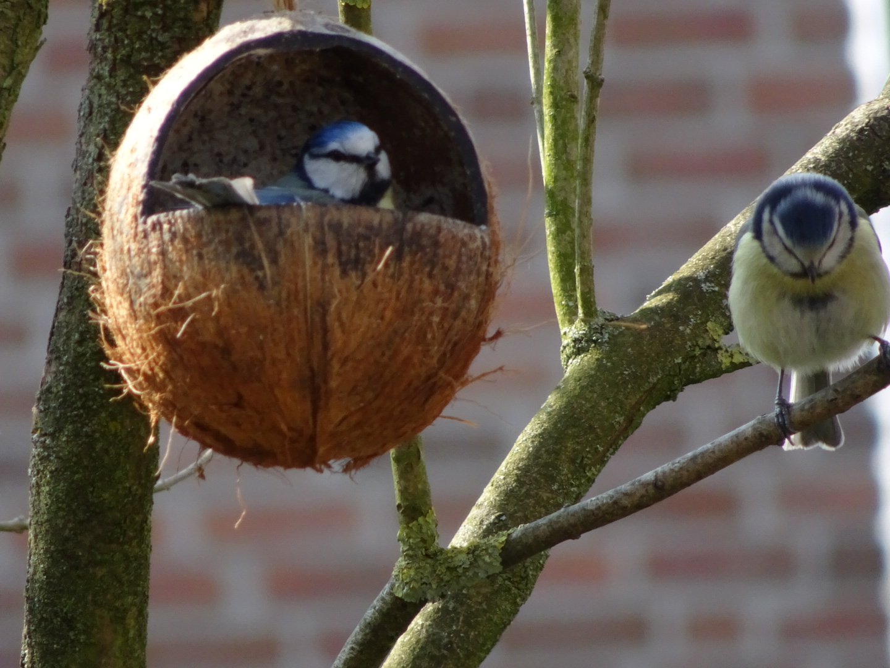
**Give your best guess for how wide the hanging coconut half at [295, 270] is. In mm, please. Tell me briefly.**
In reality, the hanging coconut half at [295, 270] is 111 millimeters wide.

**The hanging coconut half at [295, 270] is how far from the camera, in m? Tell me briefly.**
The hanging coconut half at [295, 270] has a depth from the camera of 0.472 meters.

